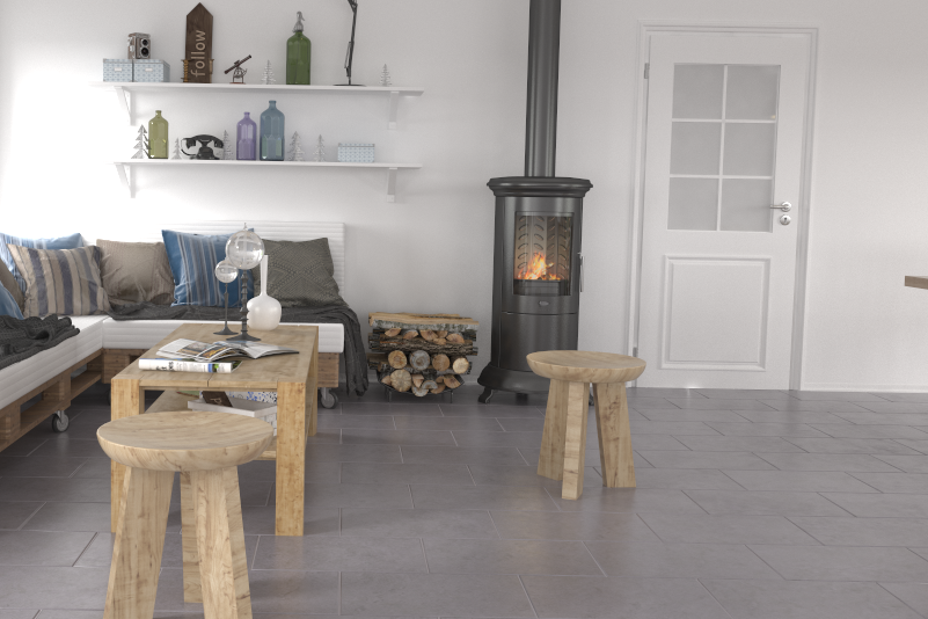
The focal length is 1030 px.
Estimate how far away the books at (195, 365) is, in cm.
341.8
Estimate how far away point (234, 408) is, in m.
3.37
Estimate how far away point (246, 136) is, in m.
5.63
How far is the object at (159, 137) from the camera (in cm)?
567.9
